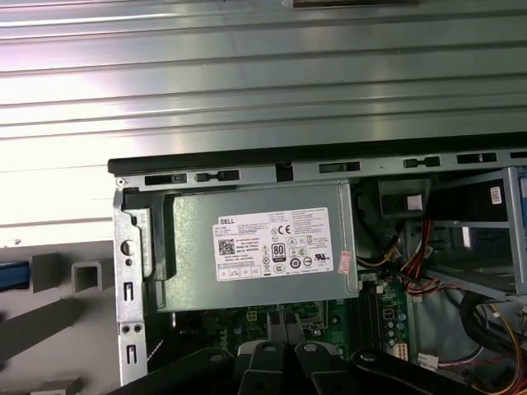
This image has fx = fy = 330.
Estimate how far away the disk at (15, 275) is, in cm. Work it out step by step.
Real size ~ 2.6 cm
Endpoints: (15, 262), (15, 290)
Apparent size = 290 - 262 = 28 px
Distance = focal length * real size / apparent size = 330 * 2.6 / 28 = 30.6 cm
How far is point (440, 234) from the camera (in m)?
0.361
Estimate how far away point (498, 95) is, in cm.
39.0
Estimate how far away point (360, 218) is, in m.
0.364
